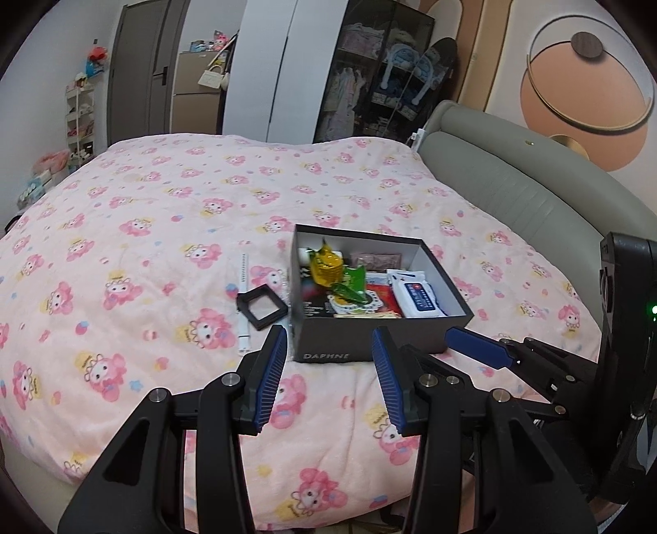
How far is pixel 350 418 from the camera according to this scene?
30.5cm

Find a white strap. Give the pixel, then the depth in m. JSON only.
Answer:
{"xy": [244, 274], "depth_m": 0.477}

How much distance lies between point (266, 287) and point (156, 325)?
211 millimetres

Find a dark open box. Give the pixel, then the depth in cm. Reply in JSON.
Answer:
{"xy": [349, 343], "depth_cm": 35.1}

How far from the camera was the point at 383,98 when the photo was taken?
5.847 ft

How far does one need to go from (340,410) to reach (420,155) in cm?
149.9

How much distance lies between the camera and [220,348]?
1.140 feet

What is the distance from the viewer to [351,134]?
1979mm

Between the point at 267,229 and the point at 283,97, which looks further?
the point at 283,97

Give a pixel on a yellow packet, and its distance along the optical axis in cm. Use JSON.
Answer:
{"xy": [326, 267], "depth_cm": 42.7}

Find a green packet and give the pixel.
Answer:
(349, 283)

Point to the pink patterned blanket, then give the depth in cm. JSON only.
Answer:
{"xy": [164, 246], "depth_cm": 47.4}

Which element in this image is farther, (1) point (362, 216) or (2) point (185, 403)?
(1) point (362, 216)

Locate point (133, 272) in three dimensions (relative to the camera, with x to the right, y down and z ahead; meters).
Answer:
(-0.380, 0.010, 0.391)

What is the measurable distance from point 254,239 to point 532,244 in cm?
91.2

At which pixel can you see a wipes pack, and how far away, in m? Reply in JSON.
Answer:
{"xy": [418, 296], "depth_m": 0.460}

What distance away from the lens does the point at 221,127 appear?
5.742ft

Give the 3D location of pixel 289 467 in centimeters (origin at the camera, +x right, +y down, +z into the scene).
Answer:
(-4.6, 24.8, 23.8)

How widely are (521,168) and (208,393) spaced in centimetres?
123.3

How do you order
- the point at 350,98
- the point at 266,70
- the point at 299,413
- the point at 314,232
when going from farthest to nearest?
the point at 350,98, the point at 266,70, the point at 314,232, the point at 299,413

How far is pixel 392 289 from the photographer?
1.593ft

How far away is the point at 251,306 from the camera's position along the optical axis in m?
0.425

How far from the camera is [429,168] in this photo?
1.292m
